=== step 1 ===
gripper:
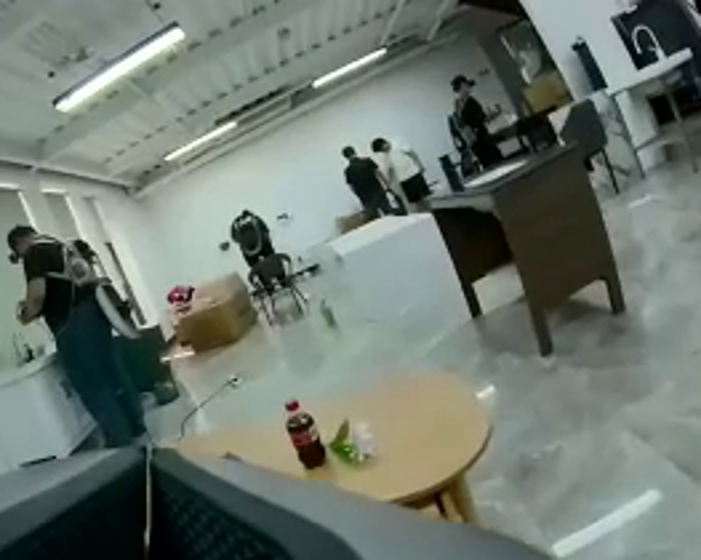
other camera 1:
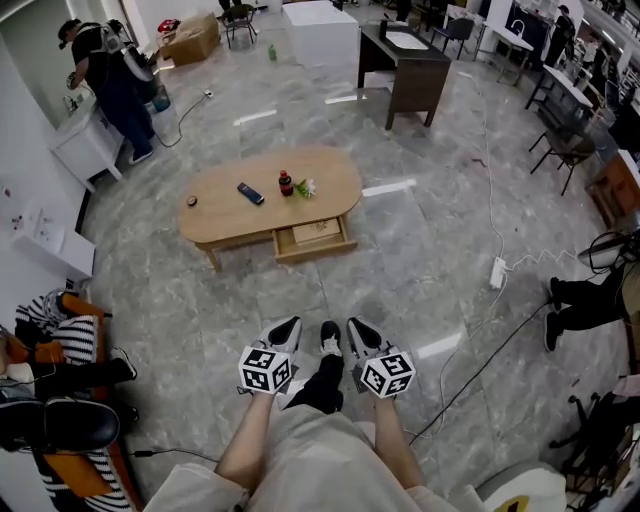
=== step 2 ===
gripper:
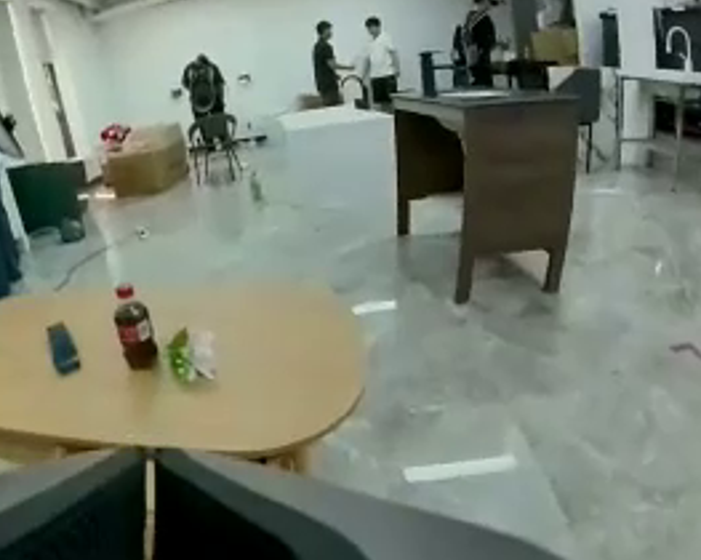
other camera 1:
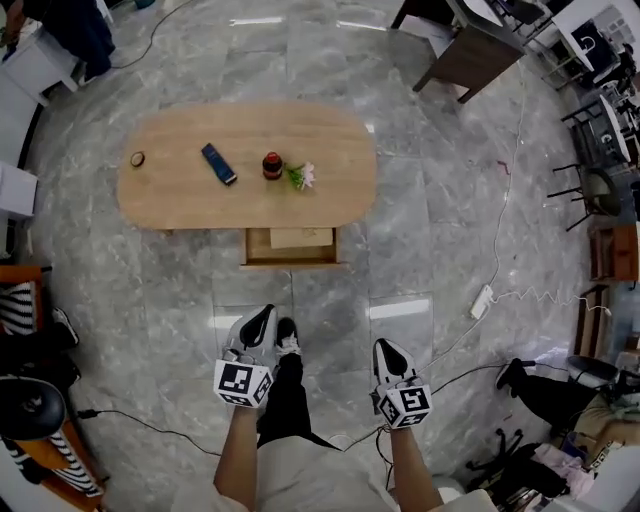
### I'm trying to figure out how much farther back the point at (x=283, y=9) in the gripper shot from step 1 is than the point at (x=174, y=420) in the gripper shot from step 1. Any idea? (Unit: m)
0.90m

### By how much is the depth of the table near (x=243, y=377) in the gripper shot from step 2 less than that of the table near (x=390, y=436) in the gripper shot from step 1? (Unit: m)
0.29m

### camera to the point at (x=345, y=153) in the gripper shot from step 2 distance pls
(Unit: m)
2.89m

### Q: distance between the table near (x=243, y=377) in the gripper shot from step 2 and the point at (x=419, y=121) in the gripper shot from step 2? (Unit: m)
1.82m

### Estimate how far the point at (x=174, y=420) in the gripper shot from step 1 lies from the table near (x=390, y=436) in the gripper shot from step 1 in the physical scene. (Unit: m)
2.23m

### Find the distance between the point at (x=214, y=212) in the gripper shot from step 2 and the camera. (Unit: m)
3.01m

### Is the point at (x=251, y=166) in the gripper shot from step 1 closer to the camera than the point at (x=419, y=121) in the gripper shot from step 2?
No

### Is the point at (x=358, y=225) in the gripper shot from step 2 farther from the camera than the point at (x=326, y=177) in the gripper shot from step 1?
No

